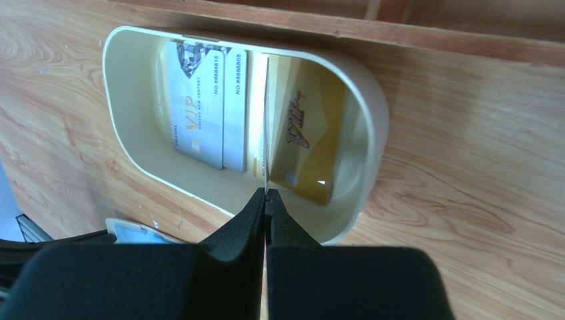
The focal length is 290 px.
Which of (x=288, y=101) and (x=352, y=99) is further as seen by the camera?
(x=288, y=101)

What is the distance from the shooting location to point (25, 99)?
1.306 feet

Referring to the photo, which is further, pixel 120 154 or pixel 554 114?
pixel 120 154

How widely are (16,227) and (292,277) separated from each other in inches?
35.69

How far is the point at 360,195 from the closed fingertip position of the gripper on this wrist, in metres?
0.05

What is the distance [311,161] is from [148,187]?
205mm

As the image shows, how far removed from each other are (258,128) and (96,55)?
0.20m

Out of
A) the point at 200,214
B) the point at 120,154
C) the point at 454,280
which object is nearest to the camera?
the point at 454,280

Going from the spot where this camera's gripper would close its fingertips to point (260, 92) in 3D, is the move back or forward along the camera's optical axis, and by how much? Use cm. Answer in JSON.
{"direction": "forward", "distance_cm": 3.0}

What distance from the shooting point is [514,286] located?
14.7 centimetres

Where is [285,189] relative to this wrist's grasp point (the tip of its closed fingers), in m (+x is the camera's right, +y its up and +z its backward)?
(0.010, -0.001, -0.046)

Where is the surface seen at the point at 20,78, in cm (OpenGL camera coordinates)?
(-34.7, 10.7, -38.0)

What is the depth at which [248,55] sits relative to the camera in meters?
0.17

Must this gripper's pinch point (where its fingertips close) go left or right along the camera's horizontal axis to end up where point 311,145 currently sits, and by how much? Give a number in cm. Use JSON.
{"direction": "right", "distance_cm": 2.5}

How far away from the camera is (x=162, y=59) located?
0.710 ft

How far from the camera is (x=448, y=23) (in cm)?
12.2

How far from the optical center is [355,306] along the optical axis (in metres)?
0.03

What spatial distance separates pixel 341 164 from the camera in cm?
16.8

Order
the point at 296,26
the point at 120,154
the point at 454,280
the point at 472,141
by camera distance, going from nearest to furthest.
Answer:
the point at 296,26
the point at 472,141
the point at 454,280
the point at 120,154

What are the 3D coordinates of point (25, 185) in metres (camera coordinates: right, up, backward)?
(-0.484, -0.052, -0.540)

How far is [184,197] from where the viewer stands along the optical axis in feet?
0.90

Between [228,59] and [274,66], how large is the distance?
0.03 meters

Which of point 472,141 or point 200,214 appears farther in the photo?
point 200,214

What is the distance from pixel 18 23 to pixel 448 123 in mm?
449

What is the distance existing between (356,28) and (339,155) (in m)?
0.08

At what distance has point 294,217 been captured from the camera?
0.591 ft

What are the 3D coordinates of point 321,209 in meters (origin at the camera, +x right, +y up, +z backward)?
(0.027, -0.032, -0.182)
